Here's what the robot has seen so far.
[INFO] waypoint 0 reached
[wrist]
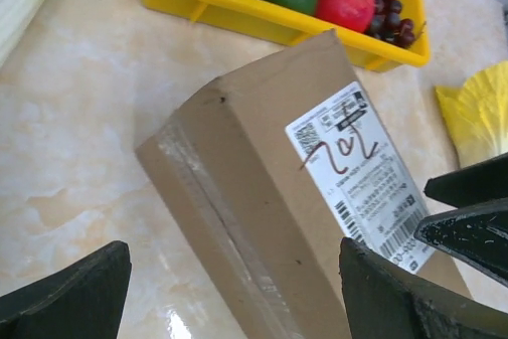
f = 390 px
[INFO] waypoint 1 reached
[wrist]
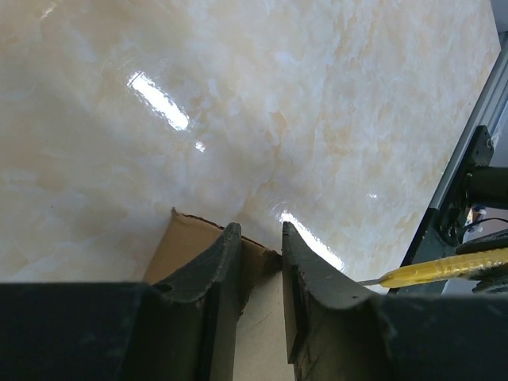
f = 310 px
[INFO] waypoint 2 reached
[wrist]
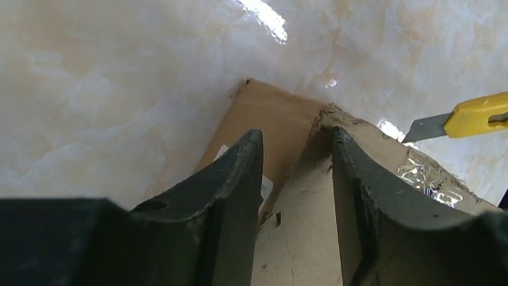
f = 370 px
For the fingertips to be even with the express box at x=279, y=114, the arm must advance 0.021 metres.
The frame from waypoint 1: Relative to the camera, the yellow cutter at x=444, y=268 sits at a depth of 0.159 metres.
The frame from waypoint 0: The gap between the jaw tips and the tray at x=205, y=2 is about 0.280 metres.
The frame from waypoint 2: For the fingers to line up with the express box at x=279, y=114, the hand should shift 0.008 metres left.
